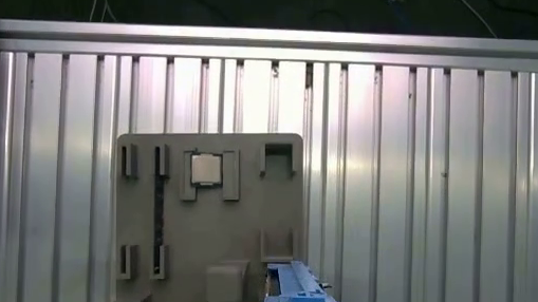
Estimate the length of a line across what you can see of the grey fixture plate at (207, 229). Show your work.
Physical size ≈ 20.6 cm
Edges: (116, 239), (301, 239)
Size in pixels = 301 - 116 = 185 px
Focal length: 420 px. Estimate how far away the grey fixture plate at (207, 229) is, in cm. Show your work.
Depth = focal length · physical size / size in pixels = 420 · 20.6 / 185 = 46.8 cm
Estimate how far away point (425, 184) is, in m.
0.484
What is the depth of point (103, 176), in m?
0.476
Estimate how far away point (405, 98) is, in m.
0.484
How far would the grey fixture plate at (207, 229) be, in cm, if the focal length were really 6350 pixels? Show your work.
Depth = focal length · physical size / size in pixels = 6350 · 20.6 / 185 = 707.1 cm
